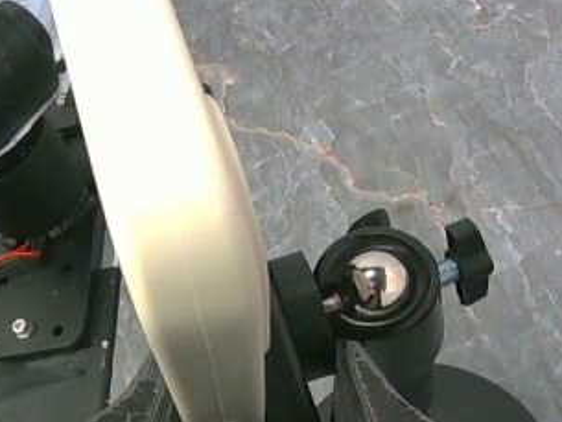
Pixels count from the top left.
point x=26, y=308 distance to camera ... 392 mm
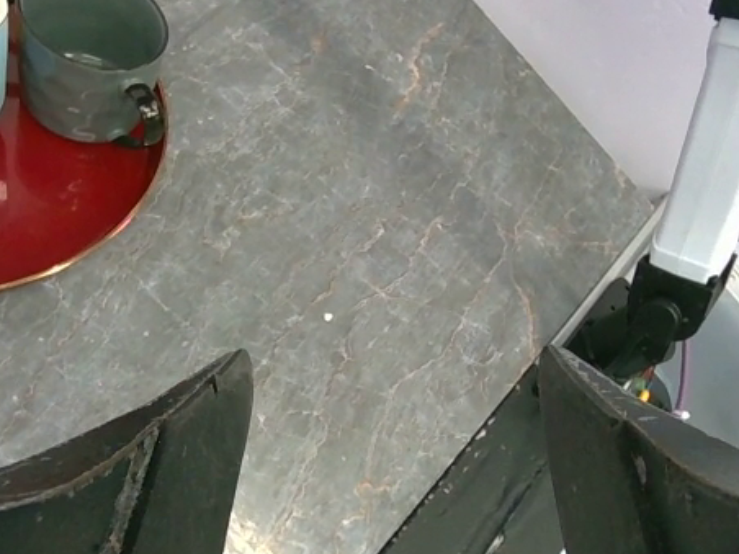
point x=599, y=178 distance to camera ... 751 mm
